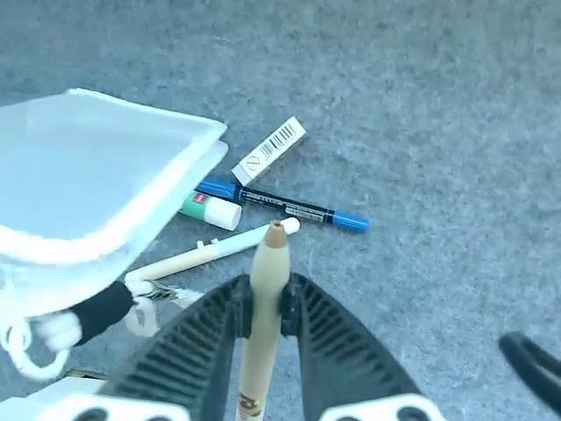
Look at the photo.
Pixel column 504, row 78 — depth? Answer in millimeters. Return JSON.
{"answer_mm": 272}

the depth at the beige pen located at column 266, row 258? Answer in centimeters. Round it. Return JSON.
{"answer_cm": 11}

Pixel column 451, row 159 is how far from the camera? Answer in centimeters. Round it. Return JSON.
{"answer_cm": 28}

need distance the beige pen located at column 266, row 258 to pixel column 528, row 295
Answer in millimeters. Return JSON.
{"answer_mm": 228}

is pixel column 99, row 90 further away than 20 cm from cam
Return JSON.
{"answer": true}

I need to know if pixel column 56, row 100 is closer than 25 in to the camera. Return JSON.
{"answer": true}

